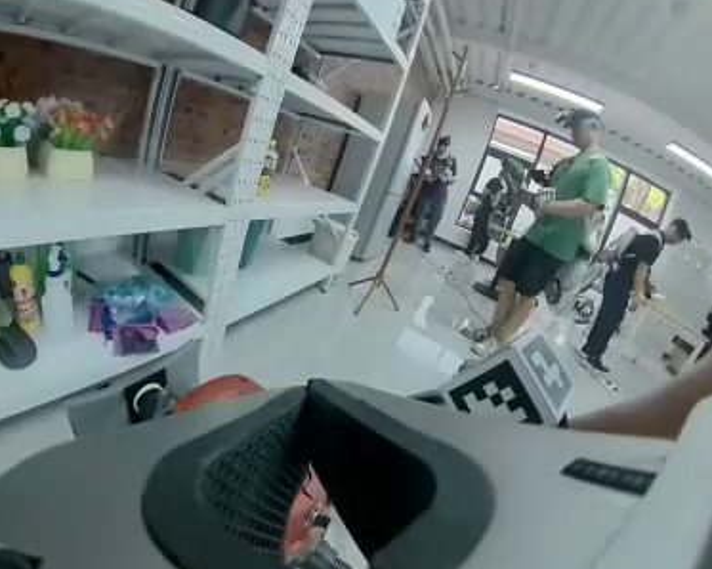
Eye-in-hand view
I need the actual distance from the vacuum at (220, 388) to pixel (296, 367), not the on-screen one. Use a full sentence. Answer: The Euclidean distance from the vacuum at (220, 388) to pixel (296, 367) measures 78.0 cm.
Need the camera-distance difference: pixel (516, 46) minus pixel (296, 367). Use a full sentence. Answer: Measured from the camera, pixel (516, 46) sits behind pixel (296, 367) by 125.9 cm.
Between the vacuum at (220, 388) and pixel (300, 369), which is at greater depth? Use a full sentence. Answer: Checking the vacuum at (220, 388) against pixel (300, 369), the farther from the camera turns out to be pixel (300, 369).
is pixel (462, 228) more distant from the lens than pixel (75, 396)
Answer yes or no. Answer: yes
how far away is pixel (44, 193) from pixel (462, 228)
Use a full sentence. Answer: The straight-line distance between pixel (462, 228) and pixel (44, 193) is 547.3 cm.
